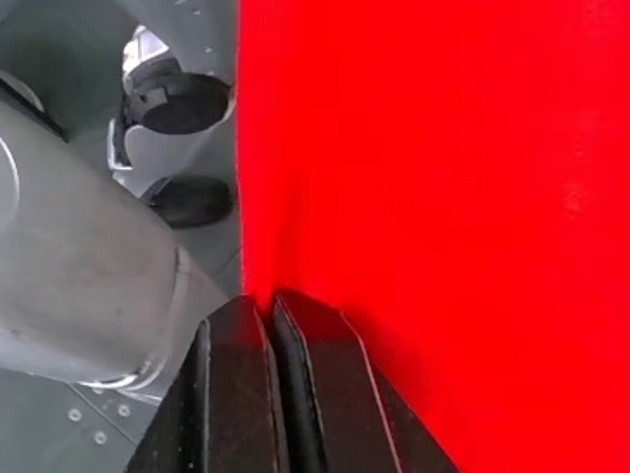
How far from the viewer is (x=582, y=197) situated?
0.108 m

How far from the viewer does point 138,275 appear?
29.0 cm

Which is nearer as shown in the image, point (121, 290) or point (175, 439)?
point (175, 439)

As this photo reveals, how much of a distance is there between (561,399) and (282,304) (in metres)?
0.042

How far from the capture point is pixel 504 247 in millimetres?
104

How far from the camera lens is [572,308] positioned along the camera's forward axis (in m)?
0.104

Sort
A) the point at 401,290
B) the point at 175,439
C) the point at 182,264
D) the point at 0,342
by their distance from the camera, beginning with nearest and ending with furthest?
the point at 175,439
the point at 401,290
the point at 0,342
the point at 182,264

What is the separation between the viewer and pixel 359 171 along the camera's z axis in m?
0.102

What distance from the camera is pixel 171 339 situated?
1.049 feet

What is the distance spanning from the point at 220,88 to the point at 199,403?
1.672 feet

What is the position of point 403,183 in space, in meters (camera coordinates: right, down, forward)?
(0.013, -0.008, 0.103)

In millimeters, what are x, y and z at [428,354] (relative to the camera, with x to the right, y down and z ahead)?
(16, 17, 98)

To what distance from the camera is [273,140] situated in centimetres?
9.6

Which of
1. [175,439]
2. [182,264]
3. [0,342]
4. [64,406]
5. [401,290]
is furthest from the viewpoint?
[64,406]

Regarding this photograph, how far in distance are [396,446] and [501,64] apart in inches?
2.51

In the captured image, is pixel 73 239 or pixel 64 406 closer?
pixel 73 239

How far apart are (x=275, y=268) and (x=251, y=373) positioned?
2.1 centimetres

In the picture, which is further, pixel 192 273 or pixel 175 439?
pixel 192 273

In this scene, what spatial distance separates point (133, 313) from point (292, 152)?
210mm

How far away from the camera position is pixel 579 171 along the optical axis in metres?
0.108

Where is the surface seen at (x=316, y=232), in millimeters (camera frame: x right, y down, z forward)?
(0, -1, 98)

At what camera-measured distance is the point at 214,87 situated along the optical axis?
0.550 metres
